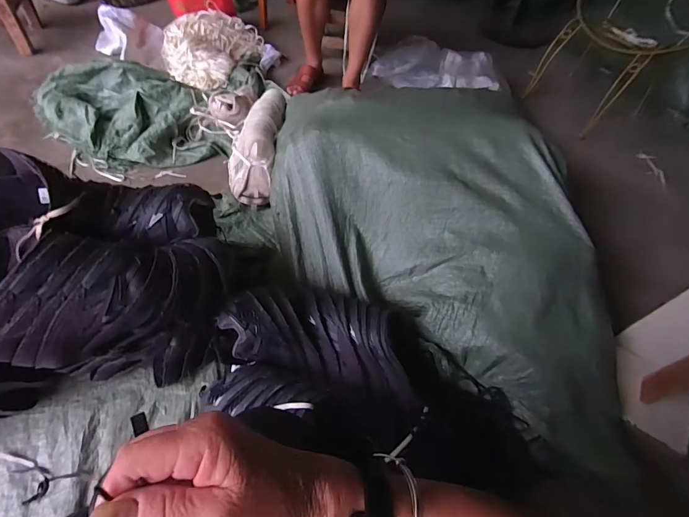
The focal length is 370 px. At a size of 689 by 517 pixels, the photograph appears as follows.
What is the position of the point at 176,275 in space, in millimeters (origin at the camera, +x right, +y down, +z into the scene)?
(-290, 30, 638)

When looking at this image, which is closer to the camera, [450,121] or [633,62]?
[450,121]

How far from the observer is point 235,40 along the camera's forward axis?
5.486 ft

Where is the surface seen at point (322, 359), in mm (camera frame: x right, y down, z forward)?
(-48, 220, 809)

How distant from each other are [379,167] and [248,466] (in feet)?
2.794

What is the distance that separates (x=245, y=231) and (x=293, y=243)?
0.763 feet

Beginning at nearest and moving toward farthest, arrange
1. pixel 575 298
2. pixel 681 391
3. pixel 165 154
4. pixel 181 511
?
1. pixel 181 511
2. pixel 575 298
3. pixel 681 391
4. pixel 165 154

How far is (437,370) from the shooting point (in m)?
0.868

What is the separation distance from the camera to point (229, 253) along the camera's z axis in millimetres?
742

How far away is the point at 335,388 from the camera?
2.654 feet

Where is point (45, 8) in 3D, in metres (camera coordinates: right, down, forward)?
(-1.493, -1.246, 1.853)

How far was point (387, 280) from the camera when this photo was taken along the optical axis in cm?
102.1

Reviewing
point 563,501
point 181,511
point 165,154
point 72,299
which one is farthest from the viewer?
point 165,154

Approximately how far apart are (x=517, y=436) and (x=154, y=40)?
2061 mm

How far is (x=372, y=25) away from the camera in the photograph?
54.18 inches

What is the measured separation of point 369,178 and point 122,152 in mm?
848

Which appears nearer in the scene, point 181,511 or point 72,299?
point 181,511

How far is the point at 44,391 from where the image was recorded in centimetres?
75.6

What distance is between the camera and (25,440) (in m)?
0.727

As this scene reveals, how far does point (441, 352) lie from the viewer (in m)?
0.889

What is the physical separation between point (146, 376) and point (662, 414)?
133.1 centimetres

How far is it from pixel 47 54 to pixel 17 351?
1.821 meters
